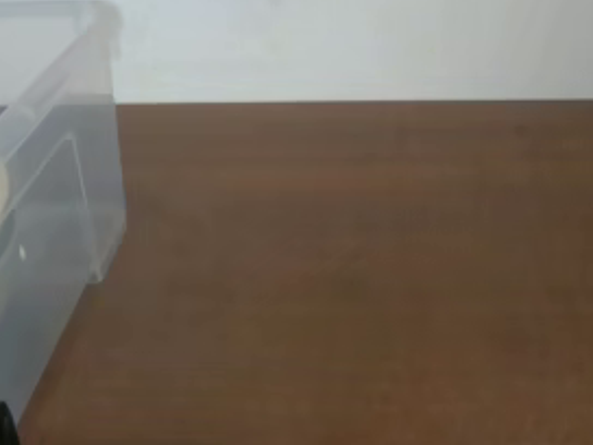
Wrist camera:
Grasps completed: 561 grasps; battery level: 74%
**In this picture, how far from the camera is point [476, 227]?**
44.1cm

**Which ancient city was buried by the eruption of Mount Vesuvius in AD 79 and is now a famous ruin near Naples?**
Pompeii

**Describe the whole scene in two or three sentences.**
A clear box stands at the left edge of a brown, wood-like surface, only partly in view. The rest of the surface is empty, with a plain whitish background behind it. A small dark tip pokes in at the bottom left corner.

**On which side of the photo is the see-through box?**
The left side

**I'd like to know how much farther point [585, 184] is than point [402, 443] from where the camera is.**
17.1cm

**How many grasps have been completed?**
561 grasps

**The container at [73, 162] — depth?**
36.5cm

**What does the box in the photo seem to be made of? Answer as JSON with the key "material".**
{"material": "plastic"}

**How far do you reckon the container at [73, 162] is from point [31, 97]?**
5.8cm

